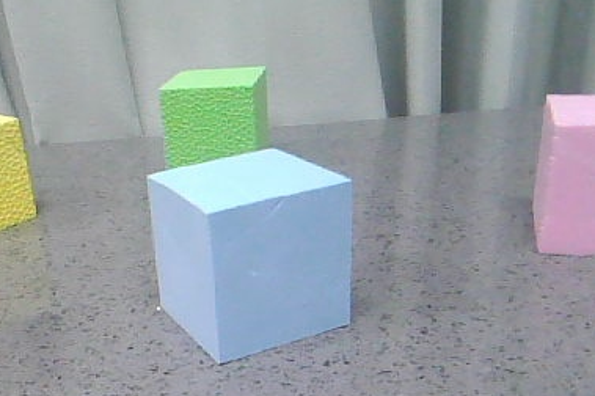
<question>What's the pale blue block's width?</question>
<answer>Just about 0.081 m.</answer>
